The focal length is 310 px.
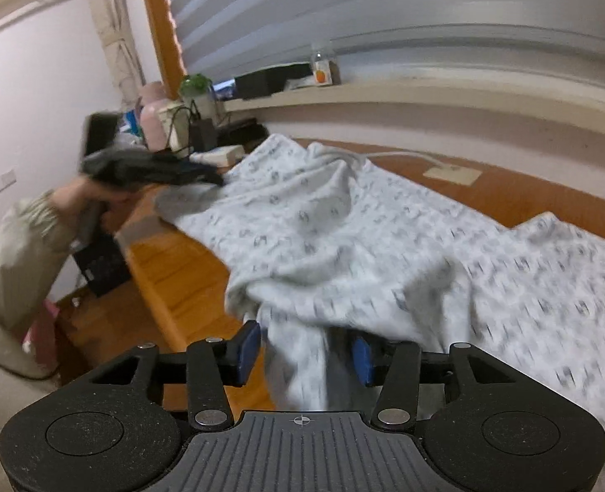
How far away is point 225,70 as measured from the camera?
849mm

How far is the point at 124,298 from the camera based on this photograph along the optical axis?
62.48 inches

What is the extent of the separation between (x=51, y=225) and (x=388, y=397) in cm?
40.9

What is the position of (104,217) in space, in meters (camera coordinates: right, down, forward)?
(-0.246, -0.036, 0.331)

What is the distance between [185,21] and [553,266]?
4.134 feet

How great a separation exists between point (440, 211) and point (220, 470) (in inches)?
10.40

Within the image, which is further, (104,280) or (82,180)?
(104,280)

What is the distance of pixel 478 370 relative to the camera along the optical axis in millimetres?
75

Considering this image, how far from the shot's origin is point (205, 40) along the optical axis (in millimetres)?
843

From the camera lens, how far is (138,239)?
1.240 ft

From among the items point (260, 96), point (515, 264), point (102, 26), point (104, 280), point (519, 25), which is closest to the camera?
point (515, 264)

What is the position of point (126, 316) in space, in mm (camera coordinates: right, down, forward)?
(-936, 369, 1439)

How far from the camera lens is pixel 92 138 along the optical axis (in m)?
0.294

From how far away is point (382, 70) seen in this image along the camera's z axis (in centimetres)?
47.7

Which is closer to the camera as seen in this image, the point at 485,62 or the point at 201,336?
the point at 201,336

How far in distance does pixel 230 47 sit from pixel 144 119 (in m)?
0.362

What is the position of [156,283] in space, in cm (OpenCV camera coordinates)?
(-14.0, 3.6, 27.5)

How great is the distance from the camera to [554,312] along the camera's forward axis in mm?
139

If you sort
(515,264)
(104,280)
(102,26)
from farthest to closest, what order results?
(104,280), (102,26), (515,264)

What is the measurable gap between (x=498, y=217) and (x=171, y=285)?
314mm

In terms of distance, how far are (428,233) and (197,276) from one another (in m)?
0.202

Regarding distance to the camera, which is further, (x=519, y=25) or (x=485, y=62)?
(x=485, y=62)

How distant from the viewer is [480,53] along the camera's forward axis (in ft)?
1.116
